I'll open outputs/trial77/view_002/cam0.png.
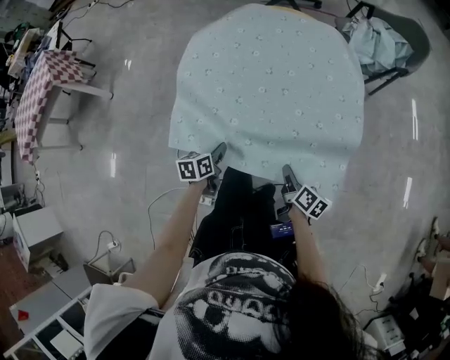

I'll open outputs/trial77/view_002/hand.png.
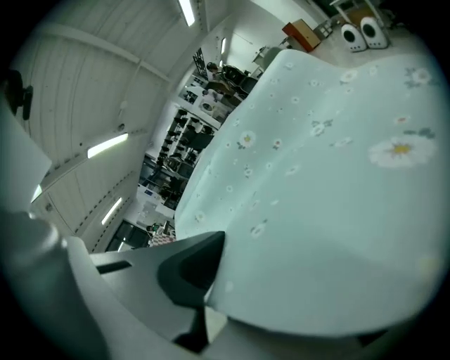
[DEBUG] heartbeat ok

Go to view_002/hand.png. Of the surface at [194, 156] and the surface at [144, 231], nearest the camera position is the surface at [194, 156].
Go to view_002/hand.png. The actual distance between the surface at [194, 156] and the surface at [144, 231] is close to 4.28 meters.
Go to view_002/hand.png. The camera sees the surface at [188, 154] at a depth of 3.24 meters.
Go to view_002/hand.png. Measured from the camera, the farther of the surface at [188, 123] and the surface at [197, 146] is the surface at [188, 123].
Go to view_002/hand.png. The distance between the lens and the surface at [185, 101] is 2.76 meters.
